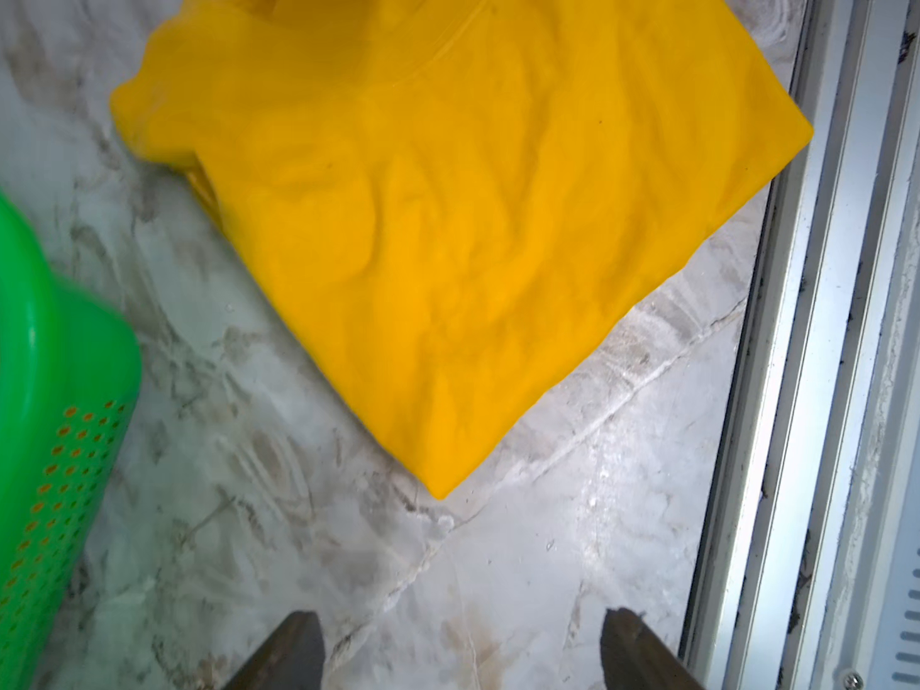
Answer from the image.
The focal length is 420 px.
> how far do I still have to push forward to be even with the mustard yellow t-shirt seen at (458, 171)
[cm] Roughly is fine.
Roughly 17 cm.
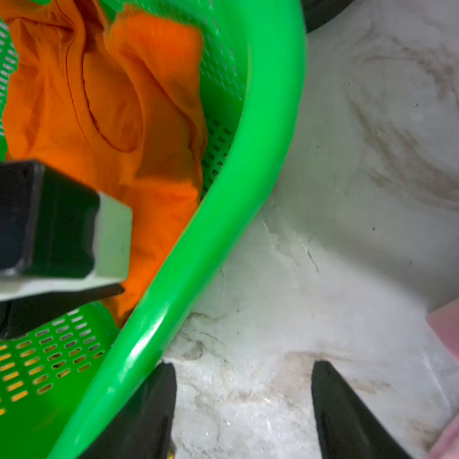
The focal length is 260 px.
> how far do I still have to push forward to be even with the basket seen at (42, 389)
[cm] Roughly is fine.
Roughly 4 cm.
